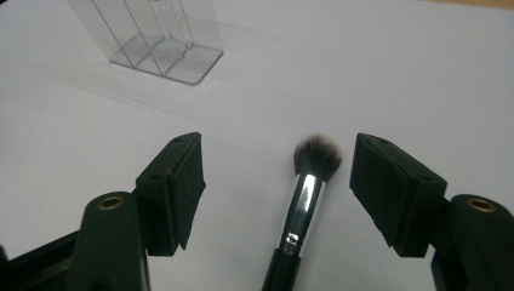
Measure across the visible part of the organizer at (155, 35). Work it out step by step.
Physical span ≈ 13.2 cm
Edge pixels: (96, 42), (220, 42)
Span in the image = 220 − 96 = 124 px
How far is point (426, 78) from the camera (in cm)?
23.7
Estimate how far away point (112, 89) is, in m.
0.271
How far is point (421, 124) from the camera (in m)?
0.210
